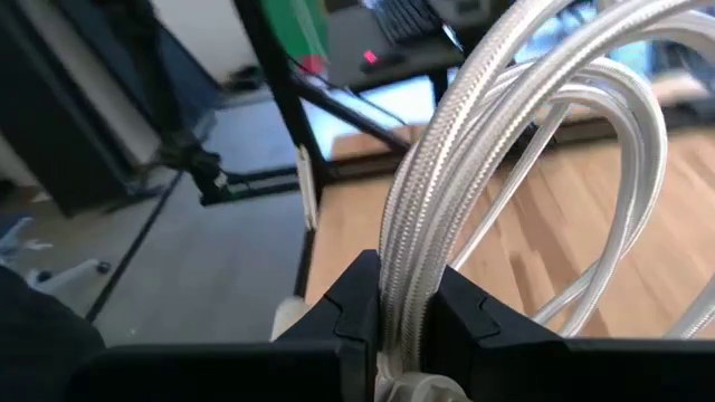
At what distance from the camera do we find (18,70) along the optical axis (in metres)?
2.019

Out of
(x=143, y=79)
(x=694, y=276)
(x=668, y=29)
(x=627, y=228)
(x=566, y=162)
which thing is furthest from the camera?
(x=566, y=162)

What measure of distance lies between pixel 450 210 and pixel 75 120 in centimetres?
282.8

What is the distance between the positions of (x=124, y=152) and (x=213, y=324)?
1.683m

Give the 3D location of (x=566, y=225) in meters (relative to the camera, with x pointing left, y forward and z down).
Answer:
(-0.314, 0.559, 0.036)

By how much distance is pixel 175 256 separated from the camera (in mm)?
2022

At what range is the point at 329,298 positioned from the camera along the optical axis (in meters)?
0.073

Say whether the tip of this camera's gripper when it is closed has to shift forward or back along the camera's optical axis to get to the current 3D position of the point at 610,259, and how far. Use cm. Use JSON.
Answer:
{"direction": "forward", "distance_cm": 3.0}

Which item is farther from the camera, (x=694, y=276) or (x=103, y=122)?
(x=103, y=122)

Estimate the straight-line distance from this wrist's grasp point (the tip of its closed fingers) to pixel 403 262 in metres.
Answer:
0.030

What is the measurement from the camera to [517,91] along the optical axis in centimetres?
7.4

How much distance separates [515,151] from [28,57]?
102.01 inches

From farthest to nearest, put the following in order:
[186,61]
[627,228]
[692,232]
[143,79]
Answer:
[186,61] > [143,79] > [692,232] > [627,228]

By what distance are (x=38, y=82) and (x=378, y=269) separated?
9.226 ft

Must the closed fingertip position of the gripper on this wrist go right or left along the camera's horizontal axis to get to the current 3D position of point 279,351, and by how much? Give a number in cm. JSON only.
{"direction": "left", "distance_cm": 1.9}

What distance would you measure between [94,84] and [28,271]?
1.269 metres

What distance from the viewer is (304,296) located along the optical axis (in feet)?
1.898

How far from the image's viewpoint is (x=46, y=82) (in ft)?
6.760

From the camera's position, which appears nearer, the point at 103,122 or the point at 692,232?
the point at 692,232

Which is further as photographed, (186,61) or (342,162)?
(186,61)

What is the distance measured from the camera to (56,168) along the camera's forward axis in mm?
2389

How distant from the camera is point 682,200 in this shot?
0.542 metres

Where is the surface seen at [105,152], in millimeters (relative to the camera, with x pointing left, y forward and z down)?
(1722, 2389, -329)

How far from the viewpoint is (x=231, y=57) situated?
3.355 metres

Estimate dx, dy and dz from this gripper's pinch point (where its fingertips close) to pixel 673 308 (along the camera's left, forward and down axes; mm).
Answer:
(-367, 329, 112)

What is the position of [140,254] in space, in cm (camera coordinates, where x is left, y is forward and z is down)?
(132.0, 211.8, 30.8)

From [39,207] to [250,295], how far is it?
2.321 metres
